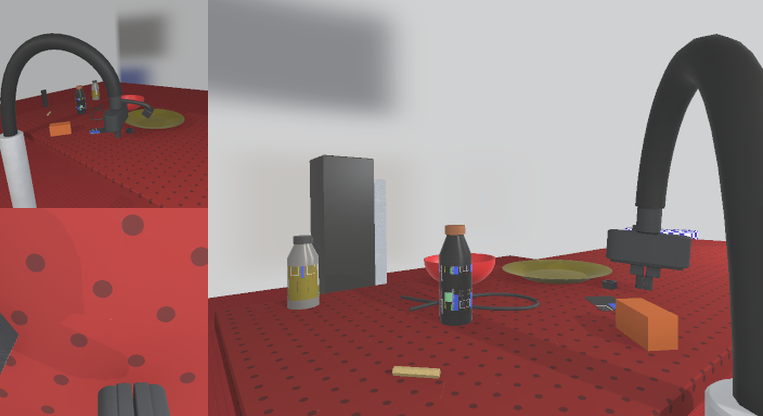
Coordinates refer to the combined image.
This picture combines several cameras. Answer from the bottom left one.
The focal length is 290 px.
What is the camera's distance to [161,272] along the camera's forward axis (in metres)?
0.103

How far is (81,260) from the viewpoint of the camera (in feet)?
0.338

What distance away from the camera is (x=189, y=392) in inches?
5.36

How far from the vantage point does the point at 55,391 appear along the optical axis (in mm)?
142

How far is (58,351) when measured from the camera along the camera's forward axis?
5.01 inches

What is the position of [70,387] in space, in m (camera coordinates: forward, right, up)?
(0.139, -0.017, -0.037)

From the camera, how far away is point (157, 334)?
0.118 meters

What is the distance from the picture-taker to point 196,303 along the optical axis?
10.9 centimetres

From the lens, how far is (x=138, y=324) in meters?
0.116

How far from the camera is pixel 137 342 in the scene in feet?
0.397
